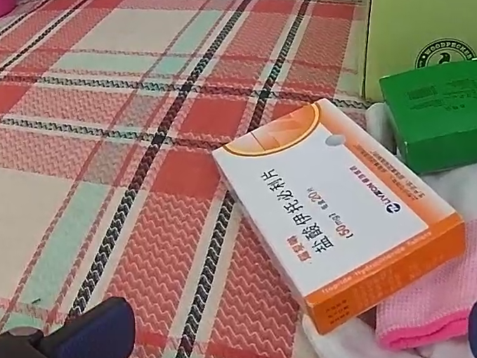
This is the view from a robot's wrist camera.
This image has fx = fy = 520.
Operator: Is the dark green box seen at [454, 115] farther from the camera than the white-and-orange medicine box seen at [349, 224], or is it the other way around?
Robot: the dark green box
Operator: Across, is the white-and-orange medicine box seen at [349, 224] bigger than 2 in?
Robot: yes
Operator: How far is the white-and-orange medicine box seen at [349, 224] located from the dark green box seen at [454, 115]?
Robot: approx. 3.2 in
